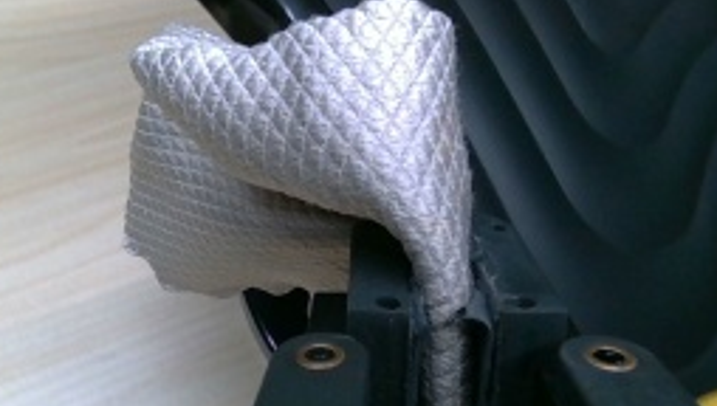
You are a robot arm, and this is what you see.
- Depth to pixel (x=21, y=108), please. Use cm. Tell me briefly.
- The camera sees pixel (x=21, y=108) at a depth of 31.9 cm.
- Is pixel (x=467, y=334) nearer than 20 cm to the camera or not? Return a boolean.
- True
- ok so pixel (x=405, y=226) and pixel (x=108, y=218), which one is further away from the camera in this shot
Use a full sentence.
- Of pixel (x=405, y=226) and pixel (x=108, y=218), the one farther from the camera is pixel (x=108, y=218).
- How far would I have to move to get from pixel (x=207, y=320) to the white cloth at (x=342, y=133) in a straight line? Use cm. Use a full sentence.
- The white cloth at (x=342, y=133) lies at a distance from pixel (x=207, y=320) of about 19.1 cm.
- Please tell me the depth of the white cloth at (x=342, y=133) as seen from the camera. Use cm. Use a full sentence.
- The camera sees the white cloth at (x=342, y=133) at a depth of 8.7 cm.
